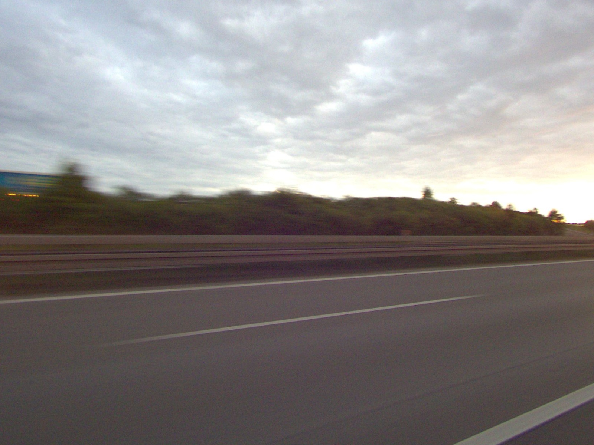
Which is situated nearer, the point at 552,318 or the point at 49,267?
the point at 552,318

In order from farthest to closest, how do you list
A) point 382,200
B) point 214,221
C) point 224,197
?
point 382,200 → point 224,197 → point 214,221

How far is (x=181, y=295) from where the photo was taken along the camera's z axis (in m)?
7.81

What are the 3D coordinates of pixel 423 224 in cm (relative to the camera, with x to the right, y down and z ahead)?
(1882, 22, 5426)

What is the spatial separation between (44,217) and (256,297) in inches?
1231

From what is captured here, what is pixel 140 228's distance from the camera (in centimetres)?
3796

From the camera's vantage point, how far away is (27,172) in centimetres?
4206

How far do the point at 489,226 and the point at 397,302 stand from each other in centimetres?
6539

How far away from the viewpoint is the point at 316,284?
960 centimetres

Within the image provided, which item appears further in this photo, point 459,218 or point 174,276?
point 459,218

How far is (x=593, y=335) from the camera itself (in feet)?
17.5

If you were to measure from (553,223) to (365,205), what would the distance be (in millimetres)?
48235

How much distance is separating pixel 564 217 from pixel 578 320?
89096mm

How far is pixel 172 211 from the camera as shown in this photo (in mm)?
37678

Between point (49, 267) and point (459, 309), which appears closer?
point (459, 309)

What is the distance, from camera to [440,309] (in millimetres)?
6797

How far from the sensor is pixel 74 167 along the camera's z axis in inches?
1204

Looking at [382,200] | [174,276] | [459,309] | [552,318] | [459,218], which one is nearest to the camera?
[552,318]

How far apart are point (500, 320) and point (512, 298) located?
2370 mm

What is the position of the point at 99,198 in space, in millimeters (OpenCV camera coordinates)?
(-17914, -2043, 33343)

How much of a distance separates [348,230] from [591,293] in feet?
129

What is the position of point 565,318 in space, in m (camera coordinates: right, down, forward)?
(4.64, 1.59, 6.27)

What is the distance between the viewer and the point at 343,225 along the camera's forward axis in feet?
155
